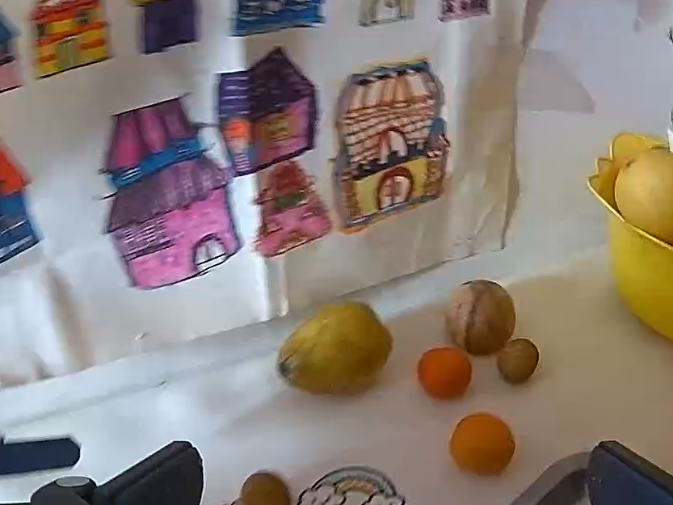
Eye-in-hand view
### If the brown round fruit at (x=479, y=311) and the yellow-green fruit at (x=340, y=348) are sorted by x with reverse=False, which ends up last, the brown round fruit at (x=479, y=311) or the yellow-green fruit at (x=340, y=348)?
the brown round fruit

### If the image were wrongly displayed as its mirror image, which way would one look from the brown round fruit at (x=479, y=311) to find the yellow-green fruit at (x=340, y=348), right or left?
right

